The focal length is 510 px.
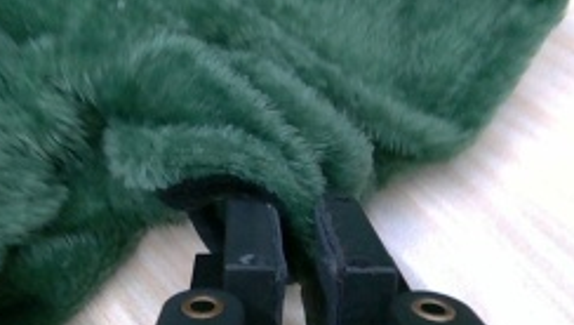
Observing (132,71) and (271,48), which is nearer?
(132,71)

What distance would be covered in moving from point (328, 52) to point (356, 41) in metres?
0.01

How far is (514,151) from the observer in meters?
0.15

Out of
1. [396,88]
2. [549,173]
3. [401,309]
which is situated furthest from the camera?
[549,173]

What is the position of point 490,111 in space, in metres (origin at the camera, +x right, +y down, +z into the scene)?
(0.047, -0.012, 0.124)

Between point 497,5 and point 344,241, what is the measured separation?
0.08 metres

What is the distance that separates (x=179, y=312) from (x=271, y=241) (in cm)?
1.9

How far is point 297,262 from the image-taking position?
0.09 meters

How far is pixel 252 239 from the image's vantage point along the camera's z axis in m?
0.08

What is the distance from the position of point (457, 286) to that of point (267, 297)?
0.07m

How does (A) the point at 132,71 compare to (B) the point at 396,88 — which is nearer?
(A) the point at 132,71

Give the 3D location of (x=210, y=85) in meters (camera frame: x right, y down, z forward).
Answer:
(-0.013, -0.013, 0.089)

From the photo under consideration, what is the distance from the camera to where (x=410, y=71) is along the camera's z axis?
0.431ft

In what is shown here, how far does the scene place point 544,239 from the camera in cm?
13.9

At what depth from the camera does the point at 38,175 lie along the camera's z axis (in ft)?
0.28

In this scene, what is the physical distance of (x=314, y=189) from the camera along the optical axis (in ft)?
0.30

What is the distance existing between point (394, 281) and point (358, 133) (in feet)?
0.15

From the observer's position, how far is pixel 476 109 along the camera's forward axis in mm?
122

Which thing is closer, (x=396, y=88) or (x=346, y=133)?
(x=346, y=133)

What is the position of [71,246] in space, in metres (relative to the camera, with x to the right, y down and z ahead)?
(-0.039, 0.015, 0.089)

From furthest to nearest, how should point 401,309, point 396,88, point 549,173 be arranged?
point 549,173 → point 396,88 → point 401,309

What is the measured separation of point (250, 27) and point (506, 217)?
0.08 metres

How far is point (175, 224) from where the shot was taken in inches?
4.45
